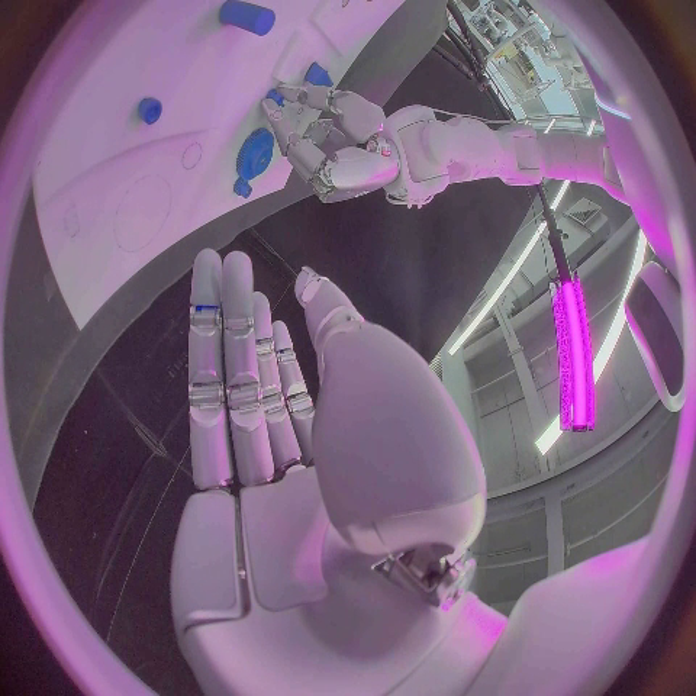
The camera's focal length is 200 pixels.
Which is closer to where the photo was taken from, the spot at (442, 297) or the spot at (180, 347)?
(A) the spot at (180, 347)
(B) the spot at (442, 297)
A

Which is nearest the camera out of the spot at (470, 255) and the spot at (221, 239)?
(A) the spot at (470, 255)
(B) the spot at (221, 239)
B

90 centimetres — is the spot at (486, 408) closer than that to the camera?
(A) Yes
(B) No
B

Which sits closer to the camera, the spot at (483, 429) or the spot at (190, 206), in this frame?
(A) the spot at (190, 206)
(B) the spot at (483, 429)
A

